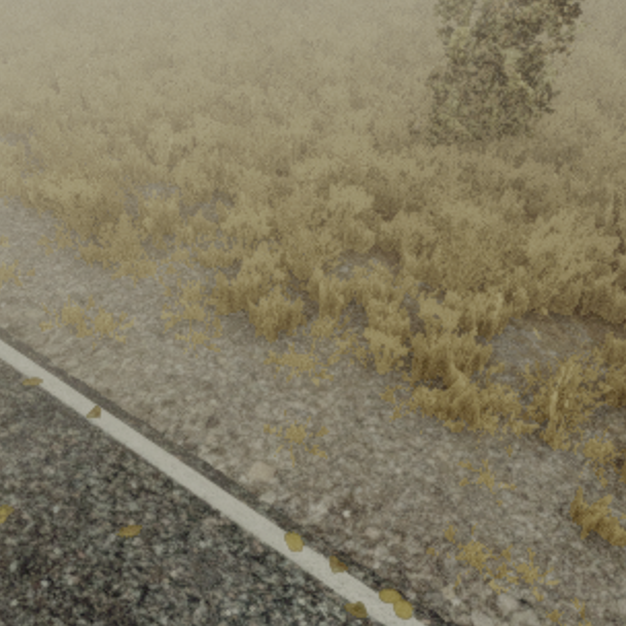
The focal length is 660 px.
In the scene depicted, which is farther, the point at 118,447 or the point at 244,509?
the point at 118,447

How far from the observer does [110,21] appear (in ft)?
42.2

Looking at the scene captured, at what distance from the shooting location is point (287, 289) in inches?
268

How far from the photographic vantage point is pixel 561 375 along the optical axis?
5.38 m

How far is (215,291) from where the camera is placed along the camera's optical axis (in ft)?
21.4

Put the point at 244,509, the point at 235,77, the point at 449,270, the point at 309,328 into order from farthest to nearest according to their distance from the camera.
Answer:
the point at 235,77, the point at 449,270, the point at 309,328, the point at 244,509

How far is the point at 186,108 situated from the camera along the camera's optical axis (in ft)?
32.4

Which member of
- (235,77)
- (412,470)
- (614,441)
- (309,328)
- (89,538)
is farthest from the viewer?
(235,77)

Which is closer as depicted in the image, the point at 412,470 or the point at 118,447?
the point at 118,447

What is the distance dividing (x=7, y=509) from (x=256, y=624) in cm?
185

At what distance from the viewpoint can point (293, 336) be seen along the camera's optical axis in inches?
244

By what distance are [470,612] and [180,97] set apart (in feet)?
26.2

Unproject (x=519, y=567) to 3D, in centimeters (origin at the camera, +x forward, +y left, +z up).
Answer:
(441, -128, -165)

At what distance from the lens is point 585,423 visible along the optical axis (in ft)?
18.5

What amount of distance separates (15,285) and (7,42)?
7.87 meters

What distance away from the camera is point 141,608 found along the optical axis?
3.67 metres

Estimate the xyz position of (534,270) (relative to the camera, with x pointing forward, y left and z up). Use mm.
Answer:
(6934, -2028, 347)

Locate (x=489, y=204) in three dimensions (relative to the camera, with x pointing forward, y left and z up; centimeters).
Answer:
(813, -187, 115)

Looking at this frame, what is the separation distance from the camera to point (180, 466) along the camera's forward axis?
464 centimetres

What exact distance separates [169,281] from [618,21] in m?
10.5

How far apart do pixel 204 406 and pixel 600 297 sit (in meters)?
4.10

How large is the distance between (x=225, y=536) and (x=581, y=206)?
6288 millimetres

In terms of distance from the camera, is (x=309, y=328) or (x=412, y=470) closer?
(x=412, y=470)
